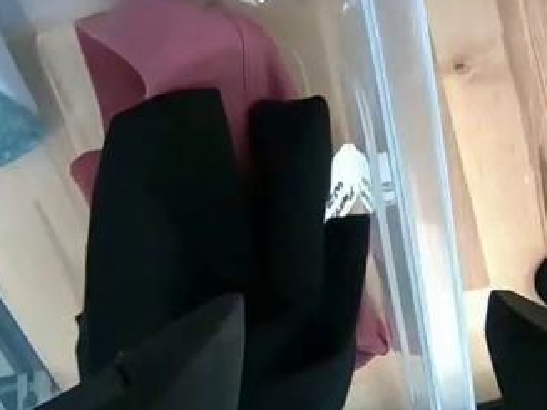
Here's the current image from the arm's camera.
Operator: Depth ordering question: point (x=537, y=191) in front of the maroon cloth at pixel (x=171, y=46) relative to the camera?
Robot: no
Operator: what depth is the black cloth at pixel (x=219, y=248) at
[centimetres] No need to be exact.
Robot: approximately 19 centimetres
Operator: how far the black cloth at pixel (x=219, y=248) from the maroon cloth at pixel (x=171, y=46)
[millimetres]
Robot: approximately 75 millimetres
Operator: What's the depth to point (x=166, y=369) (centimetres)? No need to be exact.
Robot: approximately 7 centimetres
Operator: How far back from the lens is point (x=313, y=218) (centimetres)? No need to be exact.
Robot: approximately 20 centimetres
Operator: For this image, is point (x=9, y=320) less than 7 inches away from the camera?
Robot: no
